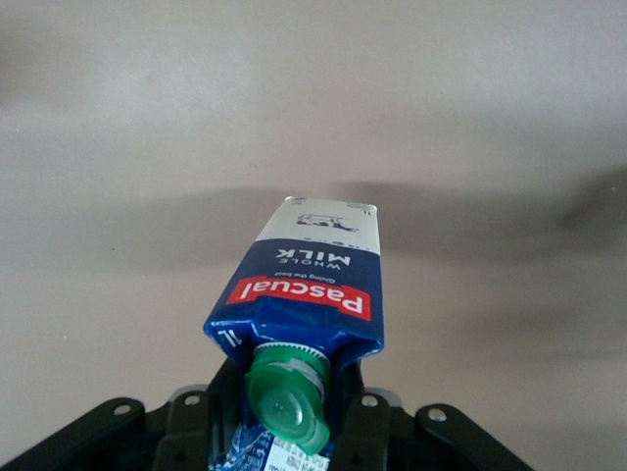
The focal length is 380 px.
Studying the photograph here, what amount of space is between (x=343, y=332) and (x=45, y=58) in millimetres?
442

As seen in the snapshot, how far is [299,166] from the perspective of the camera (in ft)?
1.38

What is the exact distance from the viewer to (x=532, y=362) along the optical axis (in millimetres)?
499

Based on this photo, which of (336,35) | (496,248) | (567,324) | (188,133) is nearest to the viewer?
(336,35)

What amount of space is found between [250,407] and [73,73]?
41.6cm

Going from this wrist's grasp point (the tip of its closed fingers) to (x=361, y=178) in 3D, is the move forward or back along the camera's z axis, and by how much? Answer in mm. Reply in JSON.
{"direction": "forward", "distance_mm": 258}

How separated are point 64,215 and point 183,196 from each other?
148 mm

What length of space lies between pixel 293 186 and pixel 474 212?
208 millimetres

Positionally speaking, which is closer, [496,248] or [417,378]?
[496,248]

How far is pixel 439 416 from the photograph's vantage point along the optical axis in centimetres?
10.6

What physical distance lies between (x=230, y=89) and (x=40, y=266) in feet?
1.07

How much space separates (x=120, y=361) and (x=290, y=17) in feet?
1.57

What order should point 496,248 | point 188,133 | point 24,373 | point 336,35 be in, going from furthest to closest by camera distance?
point 24,373, point 496,248, point 188,133, point 336,35

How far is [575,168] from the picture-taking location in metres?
0.41

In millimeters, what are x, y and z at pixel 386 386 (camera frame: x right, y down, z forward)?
(96, 200, 519)

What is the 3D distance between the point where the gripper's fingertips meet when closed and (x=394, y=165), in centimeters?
30.5

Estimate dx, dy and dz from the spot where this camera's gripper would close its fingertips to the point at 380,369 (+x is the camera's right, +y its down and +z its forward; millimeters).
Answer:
(96, 112, 345)

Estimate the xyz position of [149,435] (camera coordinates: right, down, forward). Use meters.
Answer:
(-0.047, 0.055, 0.107)

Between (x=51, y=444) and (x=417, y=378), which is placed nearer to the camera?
(x=51, y=444)

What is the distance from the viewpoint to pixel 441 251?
1.474ft

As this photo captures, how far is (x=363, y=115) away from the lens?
15.72 inches

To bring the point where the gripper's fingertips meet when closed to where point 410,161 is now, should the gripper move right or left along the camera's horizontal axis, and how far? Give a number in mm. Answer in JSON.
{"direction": "right", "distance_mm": 113}

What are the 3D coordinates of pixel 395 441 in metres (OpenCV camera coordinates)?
(0.022, 0.056, 0.106)

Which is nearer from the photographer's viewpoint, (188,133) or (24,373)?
(188,133)

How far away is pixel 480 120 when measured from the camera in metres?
0.40

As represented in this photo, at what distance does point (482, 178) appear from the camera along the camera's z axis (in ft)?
1.37

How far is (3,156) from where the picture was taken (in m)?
0.42
